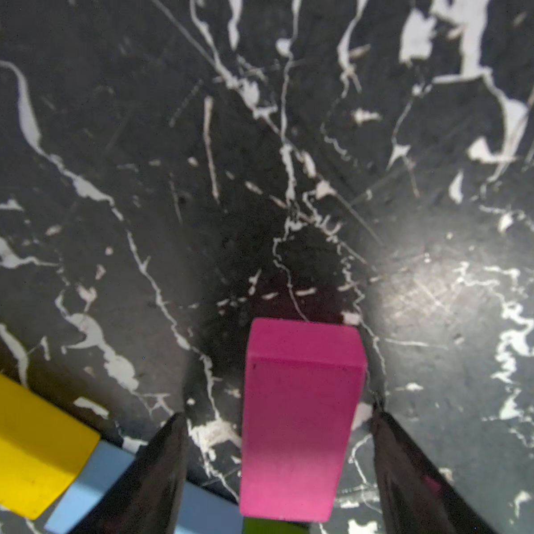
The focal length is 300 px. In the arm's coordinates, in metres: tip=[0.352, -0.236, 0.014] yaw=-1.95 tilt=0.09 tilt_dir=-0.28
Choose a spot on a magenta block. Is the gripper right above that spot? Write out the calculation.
Magenta block: pixel (300, 416)
Where the gripper would land: (283, 429)
Error right in the picture ≈ 0.004 m
Error up in the picture ≈ 0.021 m
Picture right, in the arm's axes = (cos(yaw), sin(yaw)) = (cos(-1.95), sin(-1.95)) = (-0.370, -0.929)
Picture up, in the arm's axes = (-sin(yaw), cos(yaw)) = (0.929, -0.370)
Move = error right * picture right + error up * picture up = 0.004 * (-0.370, -0.929) + 0.021 * (0.929, -0.370) = (0.018, -0.011) m
New position = tip + move = (0.352, -0.236) + (0.018, -0.011) = (0.370, -0.247) m
Length of the move = sqrt(0.018^2 + (-0.011)^2) = 0.021 m
Lined up (within 0.02 m)? 0.021 >= 0.02, so no
